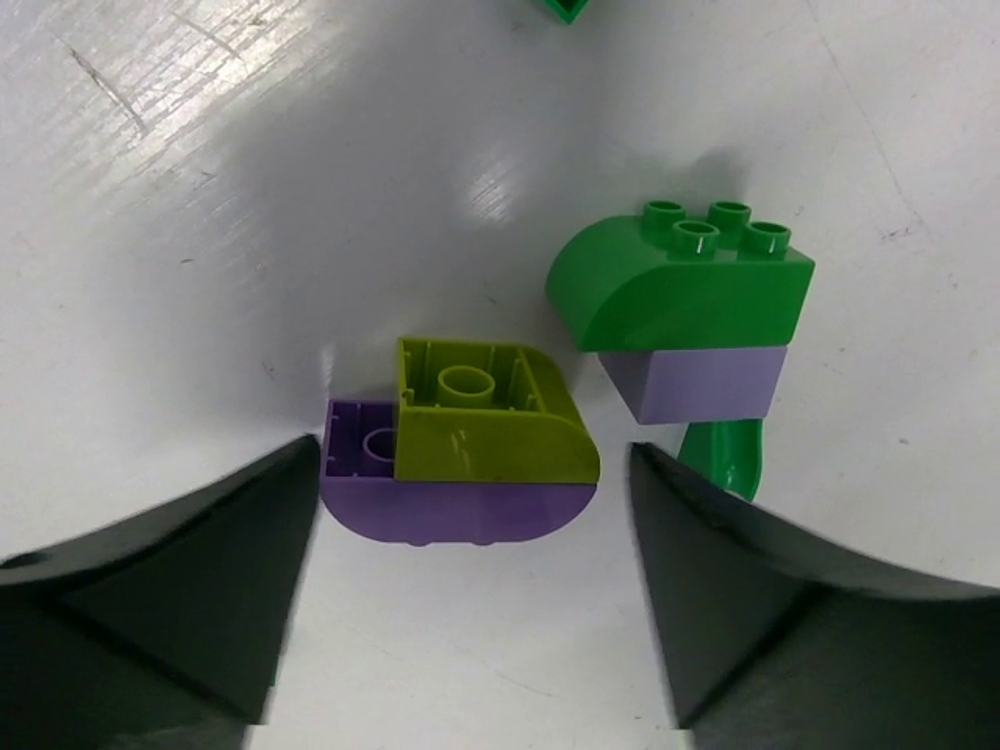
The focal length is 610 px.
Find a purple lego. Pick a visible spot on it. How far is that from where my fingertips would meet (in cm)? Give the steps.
Where the fingertips would meet: at (473, 451), depth ≈ 14.9 cm
Purple lego: at (692, 383), depth ≈ 13.3 cm
Forward = object depth - fingertip depth = 13.3 - 14.9 = -1.6 cm
Right of the fingertips ≈ 4.8 cm
Down from the fingertips ≈ -1.7 cm
Distance = sqrt(forward^2 + right^2 + down^2) = sqrt((-1.6)^2 + 4.8^2 + (-1.7)^2) = 5.3 cm
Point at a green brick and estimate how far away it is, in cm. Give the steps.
Position in the image: (658, 280)
Edges: (549, 276), (811, 276)
Size in pixels = 811 - 549 = 262 px
Physical size ≈ 5.5 cm
Depth = focal length * physical size / size in pixels = 610 * 5.5 / 262 = 12.8 cm
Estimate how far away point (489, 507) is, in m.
0.134
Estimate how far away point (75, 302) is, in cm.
13.2
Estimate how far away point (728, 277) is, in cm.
12.0
